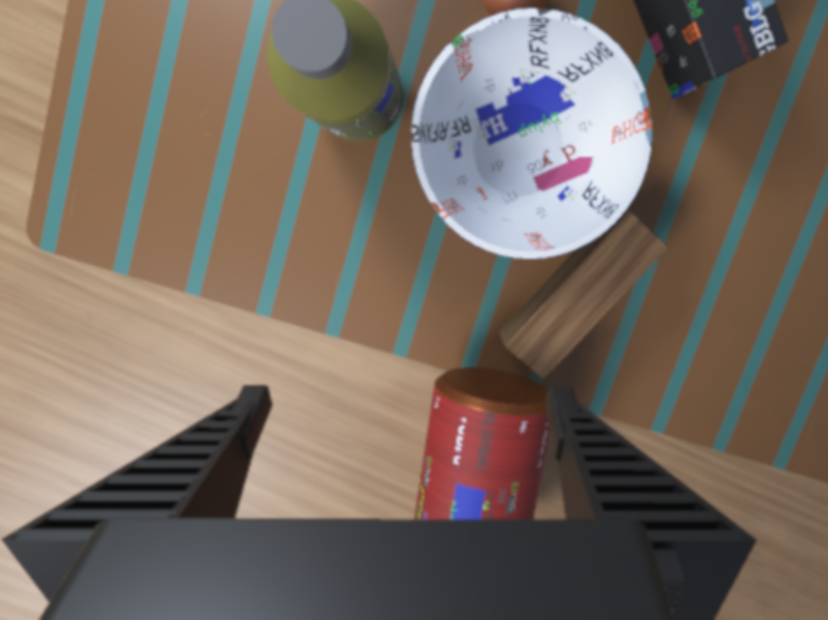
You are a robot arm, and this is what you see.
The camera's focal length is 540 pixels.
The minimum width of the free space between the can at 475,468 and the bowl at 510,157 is 79 mm.
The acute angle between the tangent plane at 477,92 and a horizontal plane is 51°.
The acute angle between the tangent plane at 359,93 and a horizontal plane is 56°.
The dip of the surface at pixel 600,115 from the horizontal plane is 57°.
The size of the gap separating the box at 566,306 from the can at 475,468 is 7 mm.
